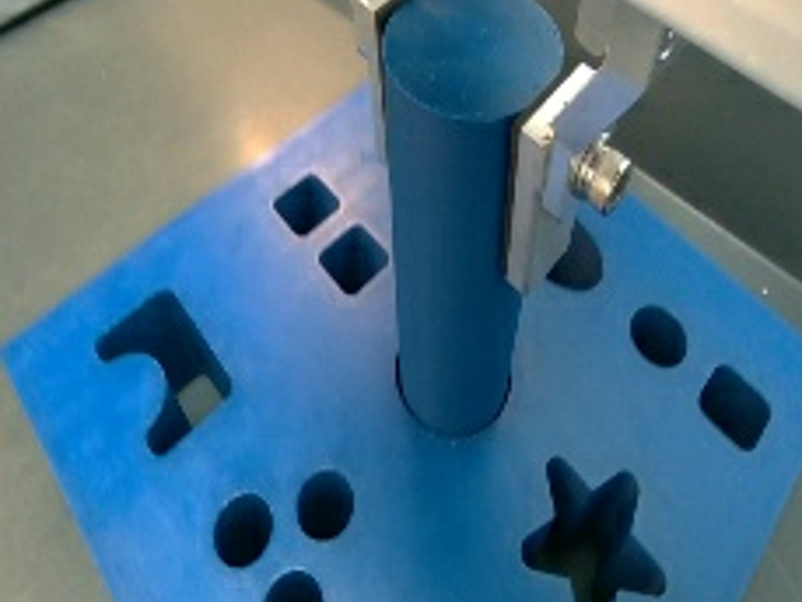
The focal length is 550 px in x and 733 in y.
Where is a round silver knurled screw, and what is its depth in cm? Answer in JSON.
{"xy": [600, 176], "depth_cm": 10.5}
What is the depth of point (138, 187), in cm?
30.1
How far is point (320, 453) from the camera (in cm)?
18.6
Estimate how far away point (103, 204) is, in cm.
29.4
